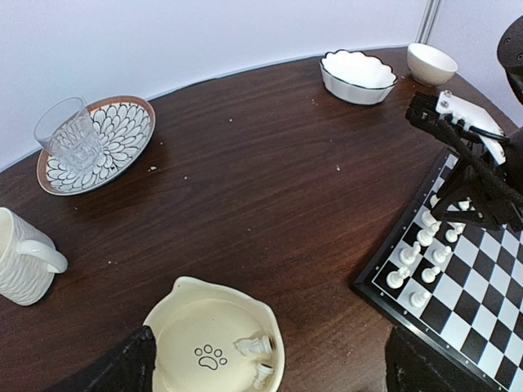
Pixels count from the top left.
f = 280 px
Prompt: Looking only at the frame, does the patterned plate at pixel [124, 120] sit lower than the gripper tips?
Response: no

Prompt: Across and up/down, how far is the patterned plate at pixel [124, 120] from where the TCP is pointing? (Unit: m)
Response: 0.242 m to the left and 0.048 m up

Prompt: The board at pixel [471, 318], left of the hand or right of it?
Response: right

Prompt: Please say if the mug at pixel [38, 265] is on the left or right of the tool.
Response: left

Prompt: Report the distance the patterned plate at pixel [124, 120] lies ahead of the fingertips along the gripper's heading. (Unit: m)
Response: 0.353 m

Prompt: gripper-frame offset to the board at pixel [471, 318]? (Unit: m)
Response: 0.217 m to the right, 0.119 m down and 0.093 m forward

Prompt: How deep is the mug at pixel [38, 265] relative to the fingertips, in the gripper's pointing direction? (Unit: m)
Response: 0.119 m

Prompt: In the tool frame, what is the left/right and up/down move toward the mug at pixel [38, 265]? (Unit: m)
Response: 0.267 m to the left and 0.074 m down

